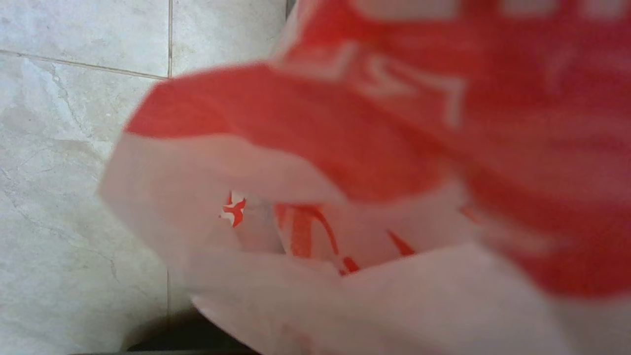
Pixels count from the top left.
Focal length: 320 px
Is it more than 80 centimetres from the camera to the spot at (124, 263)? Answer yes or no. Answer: no
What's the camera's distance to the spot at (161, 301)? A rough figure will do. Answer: Around 47 centimetres.
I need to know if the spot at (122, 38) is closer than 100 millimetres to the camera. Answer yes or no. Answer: no
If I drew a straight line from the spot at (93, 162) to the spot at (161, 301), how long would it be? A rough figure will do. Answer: 24 centimetres or so.
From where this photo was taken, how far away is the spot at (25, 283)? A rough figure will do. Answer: It's 40 centimetres away.
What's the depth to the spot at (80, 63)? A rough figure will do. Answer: Approximately 27 centimetres.
